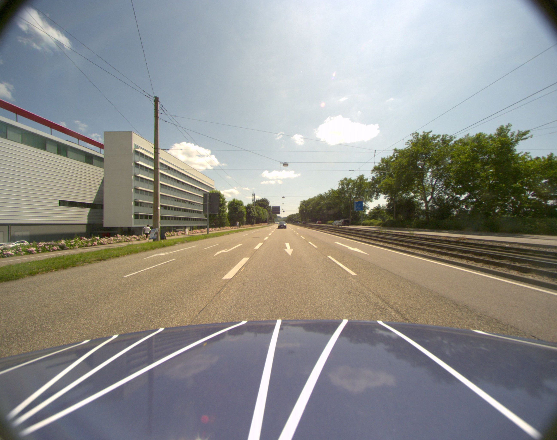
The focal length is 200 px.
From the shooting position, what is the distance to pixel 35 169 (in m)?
44.0

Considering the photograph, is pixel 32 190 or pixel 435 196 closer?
pixel 435 196

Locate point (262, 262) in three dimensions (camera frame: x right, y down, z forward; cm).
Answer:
(-68, 165, 794)

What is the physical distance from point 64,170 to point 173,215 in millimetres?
27372

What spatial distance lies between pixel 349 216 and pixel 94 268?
70645 millimetres

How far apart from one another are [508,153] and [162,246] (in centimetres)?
3634

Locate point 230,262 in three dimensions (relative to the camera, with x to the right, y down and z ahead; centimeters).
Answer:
(-203, 168, 811)

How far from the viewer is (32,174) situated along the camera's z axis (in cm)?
4346

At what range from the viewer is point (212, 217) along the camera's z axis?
3819 cm

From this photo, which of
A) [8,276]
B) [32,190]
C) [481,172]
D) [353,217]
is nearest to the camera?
[8,276]

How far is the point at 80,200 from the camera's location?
53.7 m

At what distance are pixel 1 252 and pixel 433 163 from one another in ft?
150

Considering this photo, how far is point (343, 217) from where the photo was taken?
77194 mm

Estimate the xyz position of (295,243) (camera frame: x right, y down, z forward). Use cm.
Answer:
(114, 156, 1434)

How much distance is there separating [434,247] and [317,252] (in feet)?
21.6

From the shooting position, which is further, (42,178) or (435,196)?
(42,178)

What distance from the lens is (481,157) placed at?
2430cm

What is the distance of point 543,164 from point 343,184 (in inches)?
1930

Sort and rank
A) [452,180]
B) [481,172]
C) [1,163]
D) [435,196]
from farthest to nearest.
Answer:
[1,163] > [435,196] > [452,180] > [481,172]

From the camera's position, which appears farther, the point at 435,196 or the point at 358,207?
the point at 358,207

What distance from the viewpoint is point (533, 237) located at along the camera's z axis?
54.9 feet

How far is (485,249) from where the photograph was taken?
10996 mm

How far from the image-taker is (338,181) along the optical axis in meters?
71.7
